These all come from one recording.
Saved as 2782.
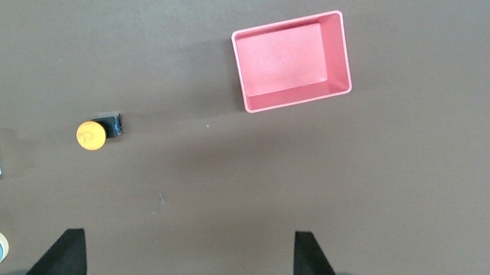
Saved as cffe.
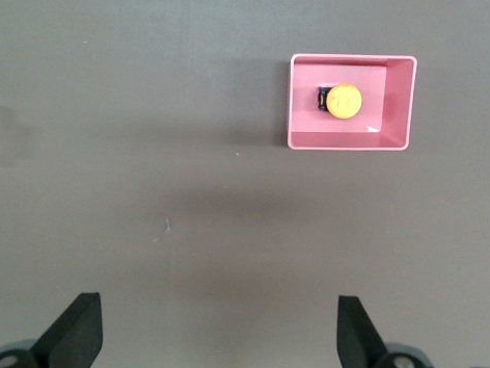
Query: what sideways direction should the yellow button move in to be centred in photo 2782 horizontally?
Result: right
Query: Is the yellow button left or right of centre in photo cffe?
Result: right
